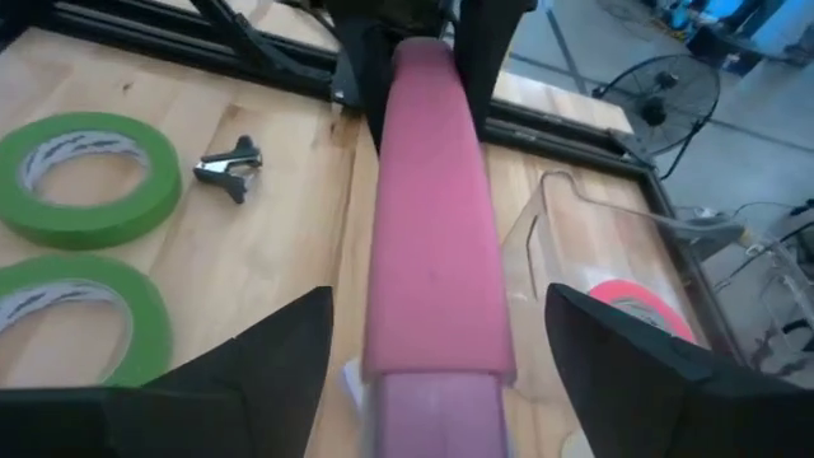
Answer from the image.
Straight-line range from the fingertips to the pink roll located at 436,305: 2 centimeters.
